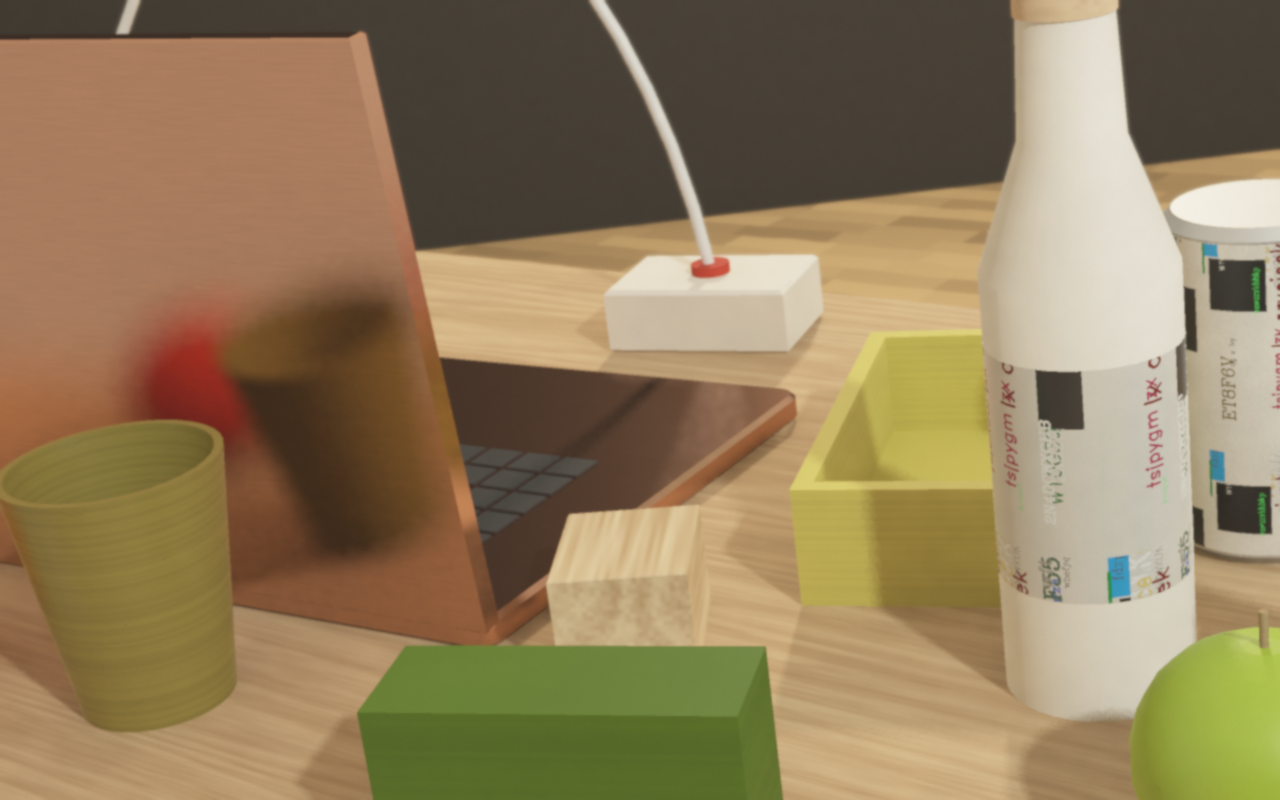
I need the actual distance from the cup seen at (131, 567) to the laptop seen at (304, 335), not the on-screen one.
3.8 inches.
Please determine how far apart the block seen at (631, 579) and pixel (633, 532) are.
1.4 inches.
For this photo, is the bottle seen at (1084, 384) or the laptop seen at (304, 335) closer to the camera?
The bottle.
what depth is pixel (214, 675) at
29.4 inches.
